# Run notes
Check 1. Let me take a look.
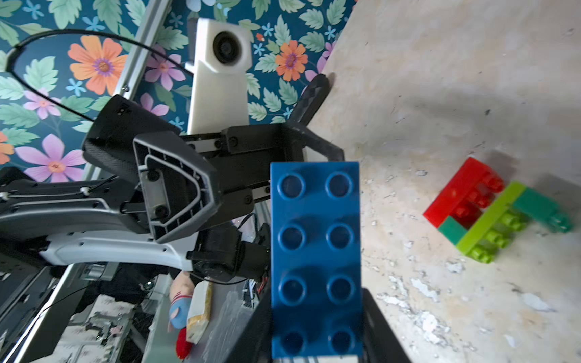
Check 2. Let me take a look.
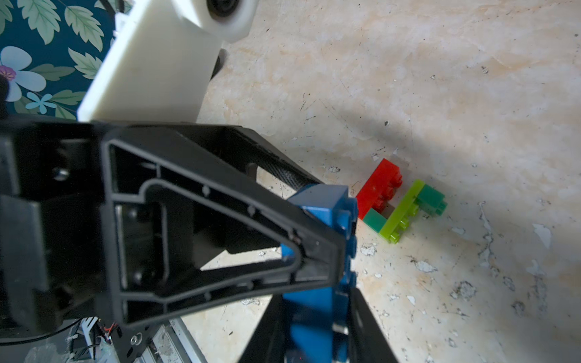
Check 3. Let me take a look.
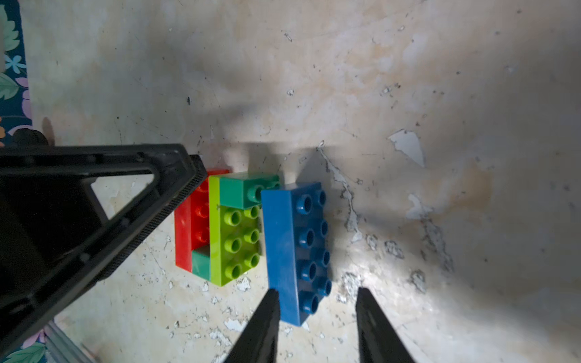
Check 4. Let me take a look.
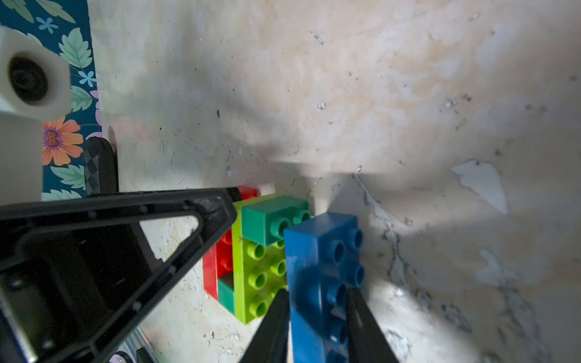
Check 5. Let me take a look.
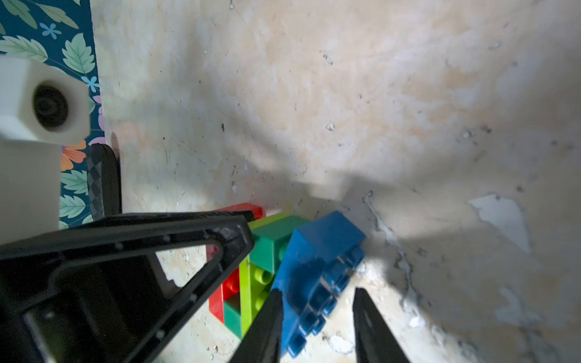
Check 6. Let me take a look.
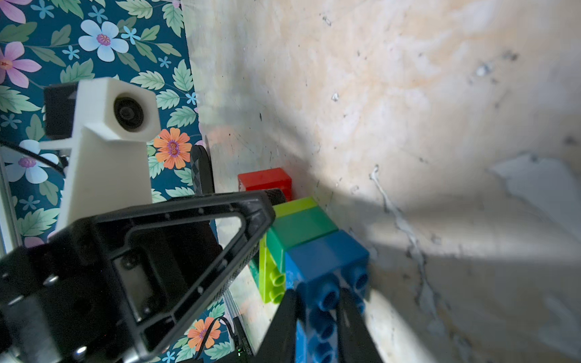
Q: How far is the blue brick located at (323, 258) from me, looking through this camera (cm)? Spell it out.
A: ten centimetres
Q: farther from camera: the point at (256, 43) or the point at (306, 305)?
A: the point at (256, 43)
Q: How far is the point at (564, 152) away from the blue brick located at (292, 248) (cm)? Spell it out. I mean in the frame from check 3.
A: eleven centimetres
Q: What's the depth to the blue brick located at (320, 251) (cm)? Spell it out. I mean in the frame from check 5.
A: nine centimetres
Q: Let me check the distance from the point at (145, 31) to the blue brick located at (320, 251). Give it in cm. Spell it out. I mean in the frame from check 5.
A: thirty-three centimetres
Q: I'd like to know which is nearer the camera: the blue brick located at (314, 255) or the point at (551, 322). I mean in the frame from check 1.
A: the blue brick located at (314, 255)
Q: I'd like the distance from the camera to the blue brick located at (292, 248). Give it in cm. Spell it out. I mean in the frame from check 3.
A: eleven centimetres
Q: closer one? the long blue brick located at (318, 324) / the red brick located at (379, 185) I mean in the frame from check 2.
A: the long blue brick
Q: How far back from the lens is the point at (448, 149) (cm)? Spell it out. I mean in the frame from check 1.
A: twenty-three centimetres
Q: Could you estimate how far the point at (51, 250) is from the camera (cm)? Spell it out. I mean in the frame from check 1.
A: thirty-five centimetres
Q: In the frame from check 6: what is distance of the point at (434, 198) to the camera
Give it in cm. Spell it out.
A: six centimetres
